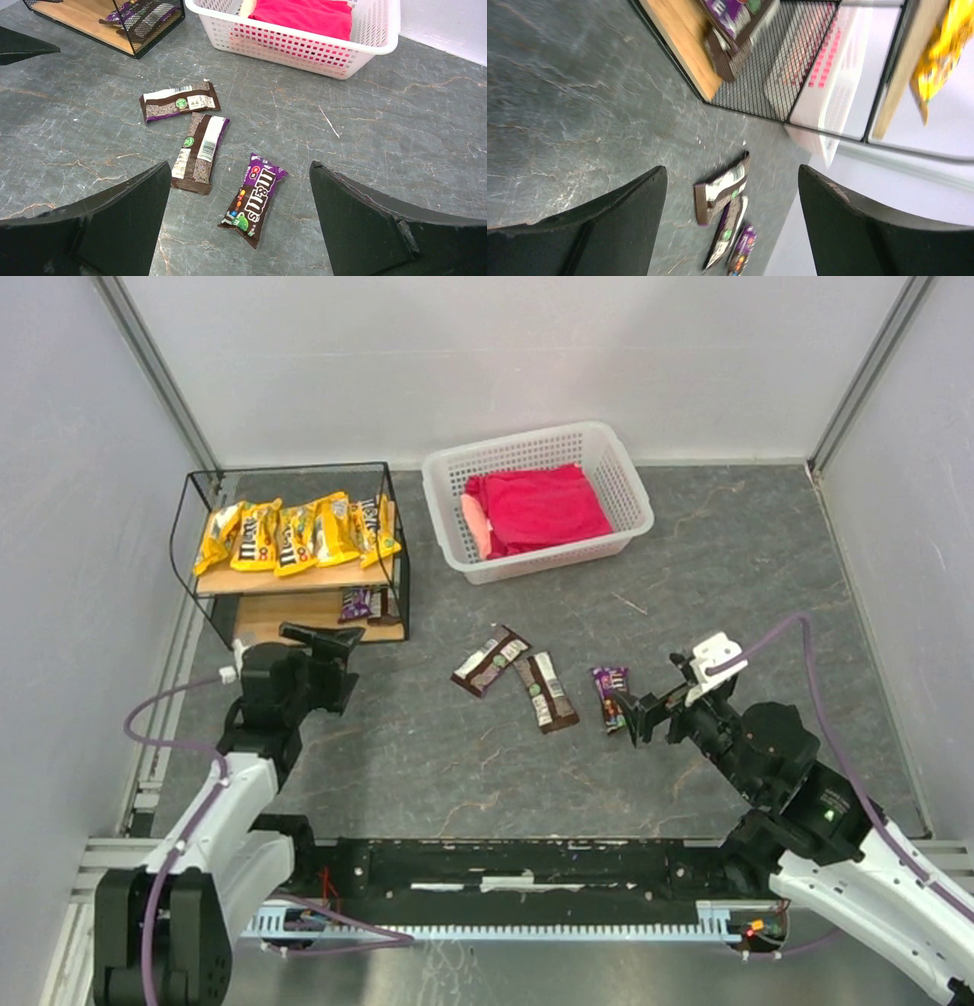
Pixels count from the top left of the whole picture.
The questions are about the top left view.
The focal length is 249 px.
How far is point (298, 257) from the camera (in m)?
0.311
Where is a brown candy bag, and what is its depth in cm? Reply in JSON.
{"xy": [180, 100], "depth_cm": 40.5}
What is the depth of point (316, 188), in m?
0.137
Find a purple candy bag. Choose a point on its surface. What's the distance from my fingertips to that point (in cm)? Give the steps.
Where the fingertips would meet: at (239, 166), depth ≈ 15.0 cm
Purple candy bag: at (254, 197), depth ≈ 31.7 cm
Ahead = object depth − fingertip depth = 31.7 − 15.0 = 16.7 cm
Right of the fingertips ≈ 1.7 cm
Down from the fingertips ≈ 5.9 cm
Total distance = √(ahead² + right² + down²) = √(16.7² + 1.7² + 5.9²) = 17.8 cm
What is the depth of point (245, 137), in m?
0.398
